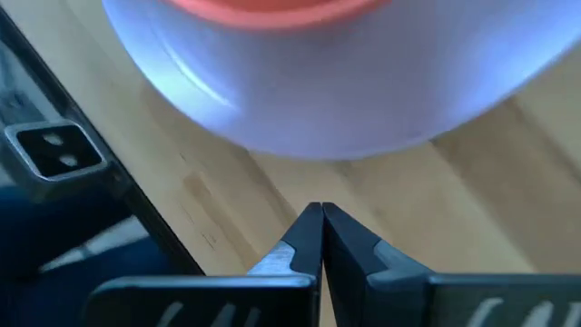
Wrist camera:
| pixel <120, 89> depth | 0.208 metres. |
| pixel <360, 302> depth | 0.062 metres. |
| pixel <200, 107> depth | 0.177 metres. |
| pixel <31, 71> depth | 0.227 metres. |
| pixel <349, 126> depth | 0.160 metres. |
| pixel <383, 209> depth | 0.168 metres. |
